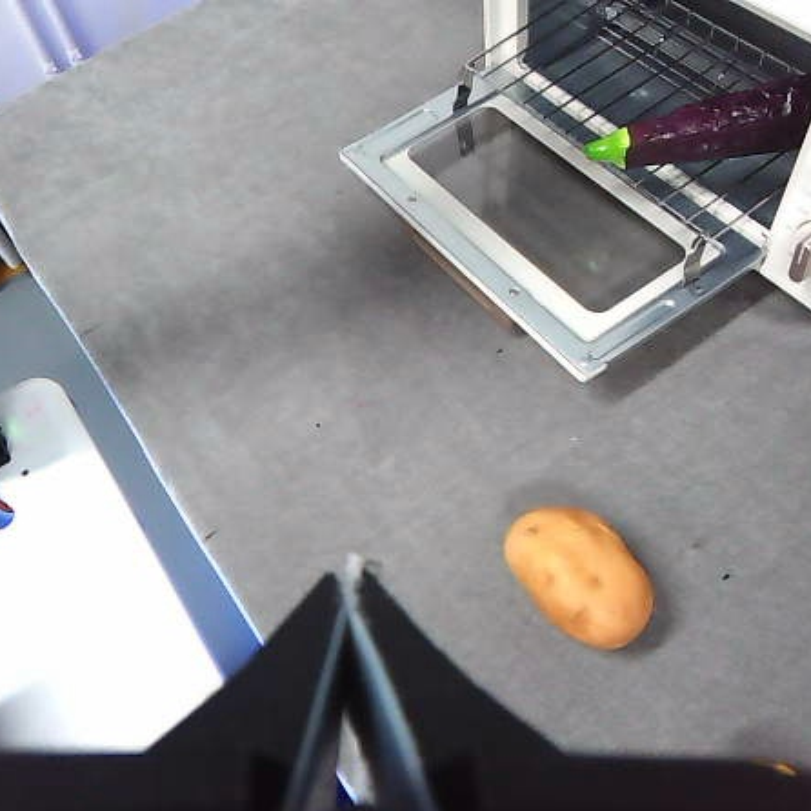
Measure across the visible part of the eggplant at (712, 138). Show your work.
Actual size ≈ 4.0 cm
Endpoints: (703, 99), (718, 161)
Size in pixels = √((718 − 703)² + (161 − 99)²) = 64 px
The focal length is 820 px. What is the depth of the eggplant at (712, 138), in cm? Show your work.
Depth = focal length × actual size ÷ size in pixels = 820 × 4.0 ÷ 64 = 51.2 cm
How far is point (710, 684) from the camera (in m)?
0.466
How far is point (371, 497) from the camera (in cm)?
55.5
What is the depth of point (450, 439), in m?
0.570
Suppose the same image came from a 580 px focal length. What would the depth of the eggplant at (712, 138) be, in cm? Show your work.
Depth = focal length × actual size ÷ size in pixels = 580 × 4.0 ÷ 64 = 36.2 cm
